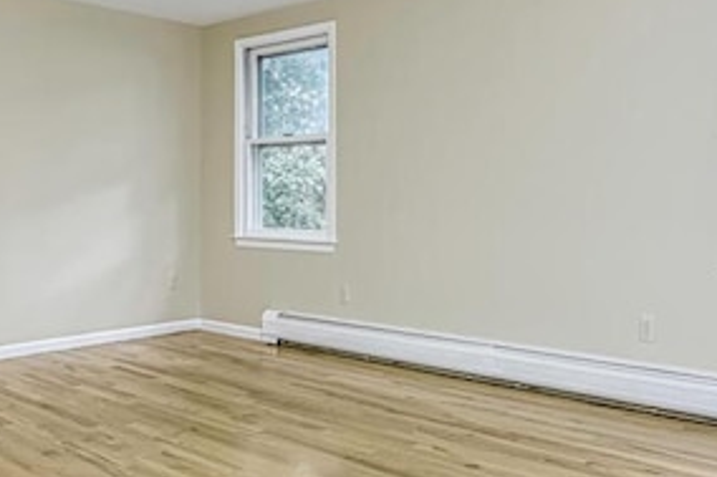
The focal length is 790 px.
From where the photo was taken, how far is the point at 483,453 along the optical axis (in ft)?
10.9

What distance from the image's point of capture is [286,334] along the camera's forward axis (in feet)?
18.4

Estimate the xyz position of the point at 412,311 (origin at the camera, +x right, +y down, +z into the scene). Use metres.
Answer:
(0.35, 0.45, 5.01)

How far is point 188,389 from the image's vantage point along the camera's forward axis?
14.7ft

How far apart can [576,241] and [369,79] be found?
183 centimetres

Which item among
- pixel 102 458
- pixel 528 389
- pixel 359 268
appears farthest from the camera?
pixel 359 268

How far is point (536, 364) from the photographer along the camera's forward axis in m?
4.27

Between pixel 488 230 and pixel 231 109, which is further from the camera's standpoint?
pixel 231 109

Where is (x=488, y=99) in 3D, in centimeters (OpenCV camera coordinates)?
(77, -82, 454)

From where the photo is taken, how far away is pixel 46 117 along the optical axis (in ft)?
18.1

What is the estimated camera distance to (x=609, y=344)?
13.3 ft

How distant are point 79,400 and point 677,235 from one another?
3.19m

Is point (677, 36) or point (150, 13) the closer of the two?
point (677, 36)

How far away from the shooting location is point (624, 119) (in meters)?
3.95

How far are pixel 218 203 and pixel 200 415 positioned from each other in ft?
8.73

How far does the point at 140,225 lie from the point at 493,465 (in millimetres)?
3792

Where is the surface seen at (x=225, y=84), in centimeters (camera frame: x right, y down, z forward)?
(-104, -123, 624)

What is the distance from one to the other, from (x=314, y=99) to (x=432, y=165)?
1.30 metres

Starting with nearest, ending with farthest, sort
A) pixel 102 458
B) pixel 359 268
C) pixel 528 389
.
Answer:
pixel 102 458 < pixel 528 389 < pixel 359 268

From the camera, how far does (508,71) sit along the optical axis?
4434 mm

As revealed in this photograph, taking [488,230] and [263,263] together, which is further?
[263,263]

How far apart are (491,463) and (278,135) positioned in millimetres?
3461

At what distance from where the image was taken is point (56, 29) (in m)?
5.55
